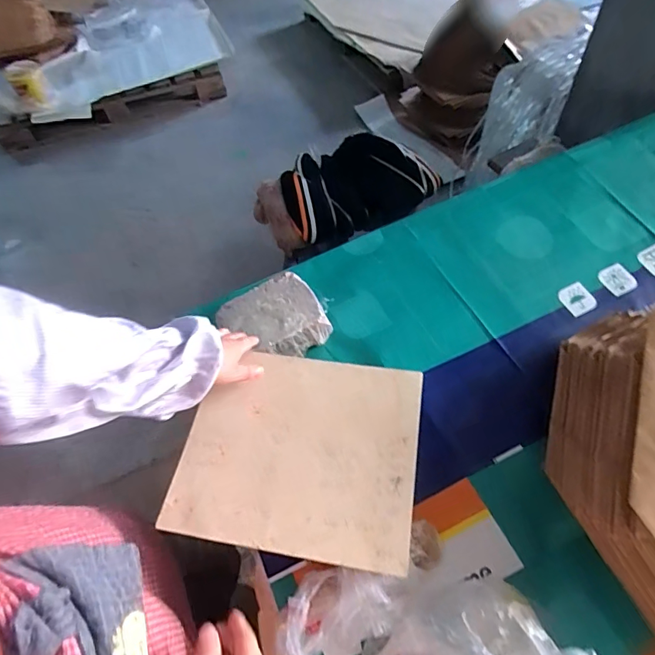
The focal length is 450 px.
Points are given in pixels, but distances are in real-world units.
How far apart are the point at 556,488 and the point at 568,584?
0.103 m

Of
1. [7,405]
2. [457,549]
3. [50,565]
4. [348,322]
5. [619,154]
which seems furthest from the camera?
[619,154]

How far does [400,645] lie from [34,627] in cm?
34.2

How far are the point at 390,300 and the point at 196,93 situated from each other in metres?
2.238

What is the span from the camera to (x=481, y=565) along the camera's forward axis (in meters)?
0.533

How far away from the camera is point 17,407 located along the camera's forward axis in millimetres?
320

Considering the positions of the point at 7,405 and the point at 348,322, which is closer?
the point at 7,405

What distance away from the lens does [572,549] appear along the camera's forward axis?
1.768ft

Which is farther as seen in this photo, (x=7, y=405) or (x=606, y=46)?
(x=606, y=46)

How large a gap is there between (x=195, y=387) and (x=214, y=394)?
107 mm

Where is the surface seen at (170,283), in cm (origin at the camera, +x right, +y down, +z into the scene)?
(-71.3, -19.9, 205.2)

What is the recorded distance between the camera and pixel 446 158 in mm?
2089

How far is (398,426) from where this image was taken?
55.2 cm

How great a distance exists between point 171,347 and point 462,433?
39.4 cm

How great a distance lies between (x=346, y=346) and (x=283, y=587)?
0.343 meters

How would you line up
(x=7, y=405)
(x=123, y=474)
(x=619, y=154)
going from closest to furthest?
(x=7, y=405) → (x=619, y=154) → (x=123, y=474)

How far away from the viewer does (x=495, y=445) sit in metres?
0.608

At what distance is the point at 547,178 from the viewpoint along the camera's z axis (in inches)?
32.96

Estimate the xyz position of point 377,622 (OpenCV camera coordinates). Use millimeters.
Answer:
(52, 308, 470)

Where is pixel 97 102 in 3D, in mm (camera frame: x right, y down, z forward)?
(-1236, -1207, 2422)

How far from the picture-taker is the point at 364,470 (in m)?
0.533

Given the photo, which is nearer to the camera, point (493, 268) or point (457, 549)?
point (457, 549)

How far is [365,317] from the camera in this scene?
75.4cm
